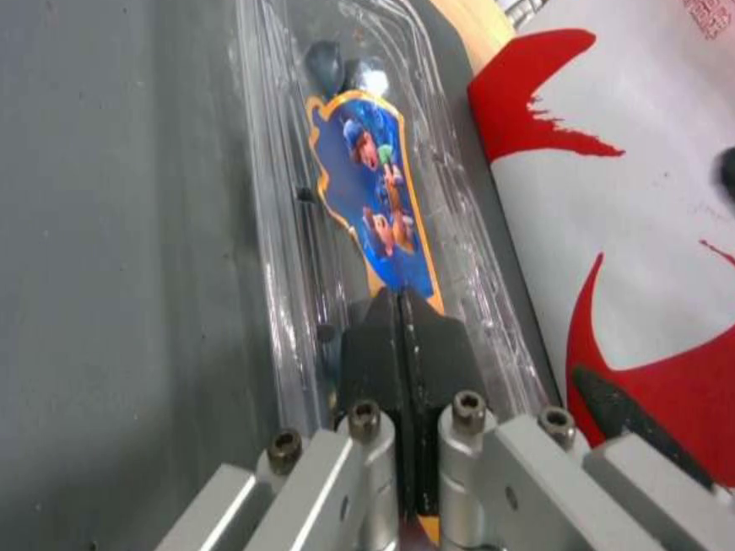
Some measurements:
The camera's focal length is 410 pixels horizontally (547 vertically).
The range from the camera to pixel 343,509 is 3.4 in.
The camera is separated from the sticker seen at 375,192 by 6.6 in.
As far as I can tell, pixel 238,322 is 4.8 in from the camera.
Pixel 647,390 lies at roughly 8.7 in from the camera.
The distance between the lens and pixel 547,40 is 12.1 in.
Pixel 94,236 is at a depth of 4.0 in.
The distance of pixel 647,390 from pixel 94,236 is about 10.1 in.
